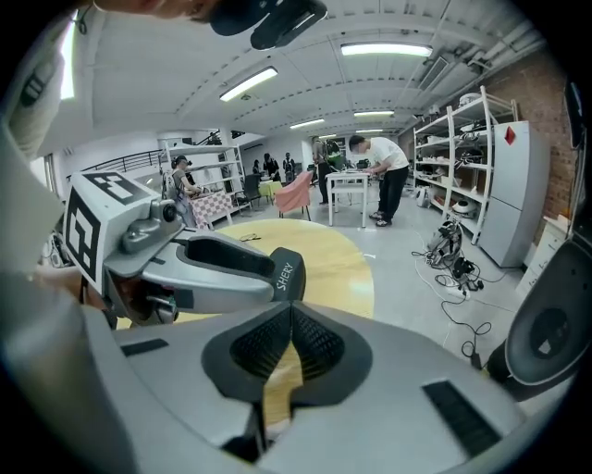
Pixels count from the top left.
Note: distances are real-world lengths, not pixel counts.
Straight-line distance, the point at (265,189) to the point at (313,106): 298.6cm.
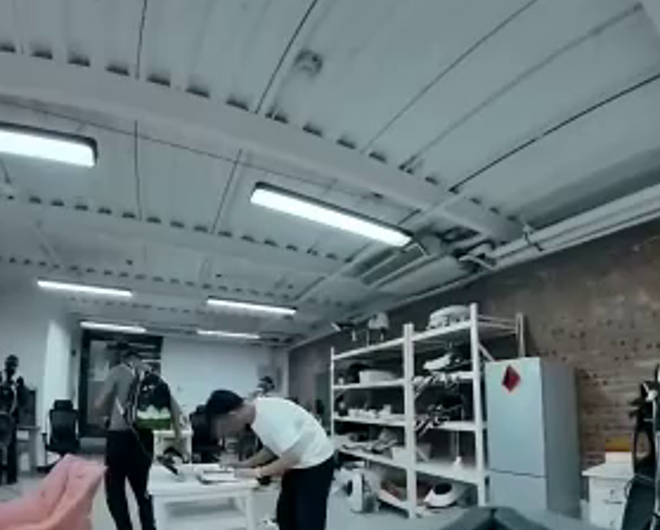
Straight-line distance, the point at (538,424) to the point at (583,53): 223.0cm.
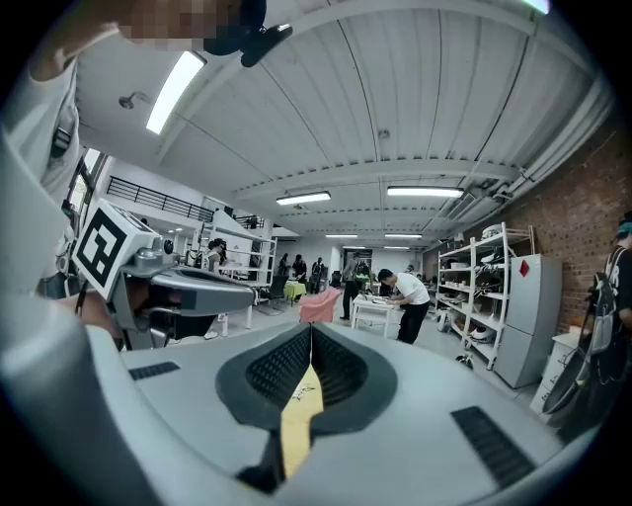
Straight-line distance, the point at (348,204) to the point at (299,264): 229.9cm.
